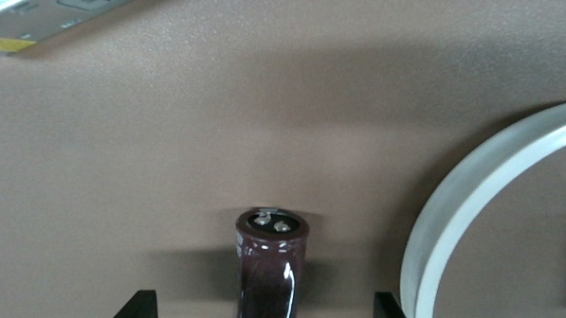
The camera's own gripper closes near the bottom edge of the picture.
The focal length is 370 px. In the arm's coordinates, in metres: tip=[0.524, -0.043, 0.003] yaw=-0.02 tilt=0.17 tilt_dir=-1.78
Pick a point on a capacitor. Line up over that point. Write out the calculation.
Capacitor: pixel (269, 287)
Spot straight below the gripper: (265, 312)
Offset right in the image ≈ 0.004 m
Offset up in the image ≈ 0.022 m
Image right, in the arm's axes = (cos(yaw), sin(yaw)) = (cos(-0.02), sin(-0.02)) = (1.000, -0.020)
Image up, in the arm's axes = (-sin(yaw), cos(yaw)) = (0.020, 1.000)
Move = offset right * image right + offset up * image up = 0.004 * (1.000, -0.020) + 0.022 * (0.020, 1.000) = (0.004, 0.022) m
New position = tip + move = (0.524, -0.043) + (0.004, 0.022) = (0.528, -0.021) m
Length of the move = sqrt(0.004^2 + 0.022^2) = 0.022 m
Already lined up (within 0.02 m)? 0.022 >= 0.02, so no
